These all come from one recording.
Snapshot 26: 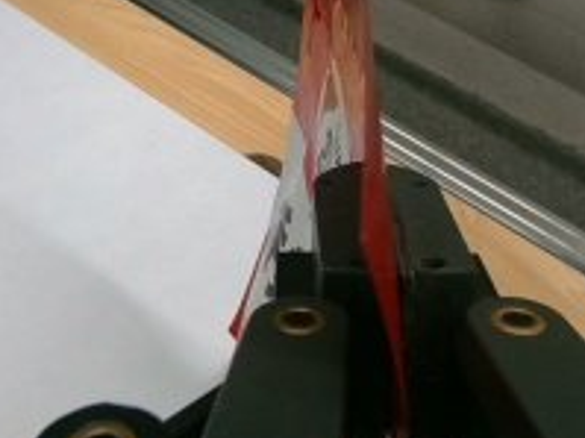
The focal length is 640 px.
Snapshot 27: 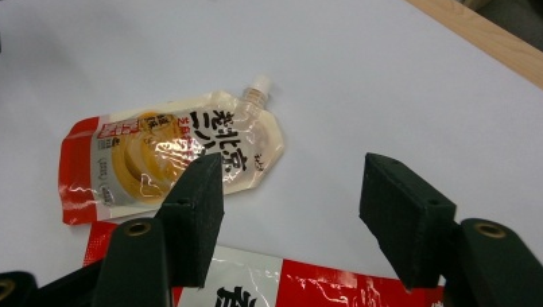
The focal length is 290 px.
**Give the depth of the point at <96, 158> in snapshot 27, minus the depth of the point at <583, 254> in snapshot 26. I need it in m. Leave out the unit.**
-1.01

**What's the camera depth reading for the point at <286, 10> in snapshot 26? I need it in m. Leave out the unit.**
1.55

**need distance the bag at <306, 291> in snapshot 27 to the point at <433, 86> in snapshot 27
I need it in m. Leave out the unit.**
0.22

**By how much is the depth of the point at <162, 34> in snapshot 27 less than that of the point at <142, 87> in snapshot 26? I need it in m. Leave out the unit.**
0.19

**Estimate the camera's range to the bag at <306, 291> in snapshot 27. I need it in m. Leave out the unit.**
0.18

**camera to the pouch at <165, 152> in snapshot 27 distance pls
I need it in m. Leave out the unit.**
0.21

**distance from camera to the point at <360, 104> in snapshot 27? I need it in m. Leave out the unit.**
0.26

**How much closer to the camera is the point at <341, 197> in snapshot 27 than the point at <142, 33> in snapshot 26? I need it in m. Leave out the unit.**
0.31

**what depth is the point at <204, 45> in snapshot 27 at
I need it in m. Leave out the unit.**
0.29

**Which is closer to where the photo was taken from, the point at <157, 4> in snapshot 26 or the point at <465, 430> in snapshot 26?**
point at <465, 430> in snapshot 26

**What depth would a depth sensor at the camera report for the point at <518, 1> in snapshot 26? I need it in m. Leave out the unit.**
1.69

